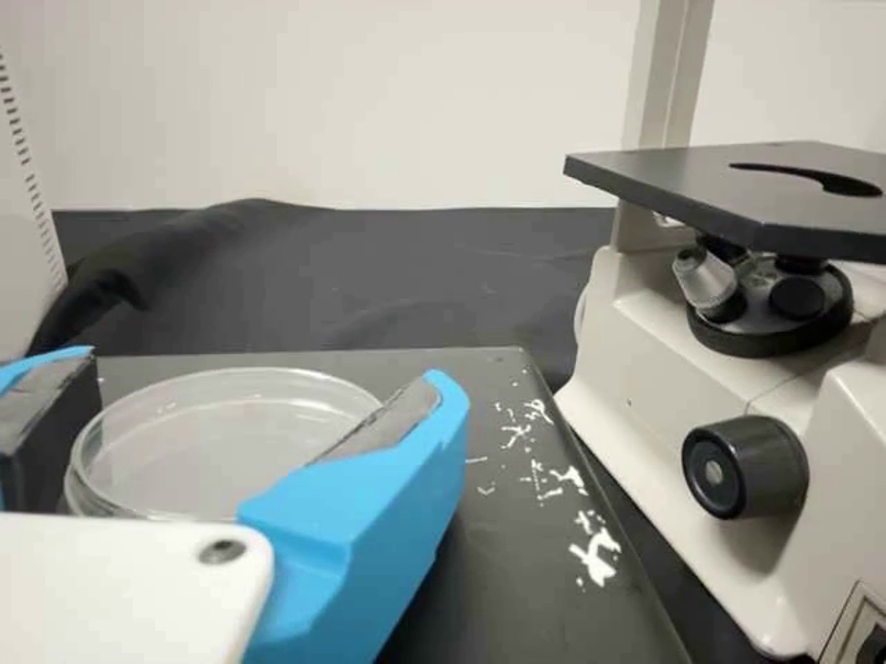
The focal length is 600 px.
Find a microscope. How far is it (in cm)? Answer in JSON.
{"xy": [724, 390], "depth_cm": 27.3}
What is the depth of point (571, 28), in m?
0.950
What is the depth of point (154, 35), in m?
0.984
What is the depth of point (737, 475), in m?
0.242
